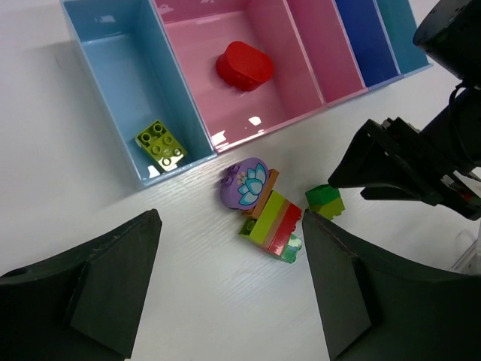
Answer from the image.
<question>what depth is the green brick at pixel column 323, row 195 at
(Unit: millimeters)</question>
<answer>It's roughly 381 mm from the lens.</answer>
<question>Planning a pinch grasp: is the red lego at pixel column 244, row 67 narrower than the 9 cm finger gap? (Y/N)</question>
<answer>Y</answer>
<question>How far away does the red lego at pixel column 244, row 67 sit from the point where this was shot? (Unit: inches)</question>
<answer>Depth: 13.4 in.</answer>
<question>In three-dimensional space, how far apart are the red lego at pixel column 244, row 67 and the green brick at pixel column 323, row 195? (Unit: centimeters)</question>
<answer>That's roughly 18.6 cm.</answer>
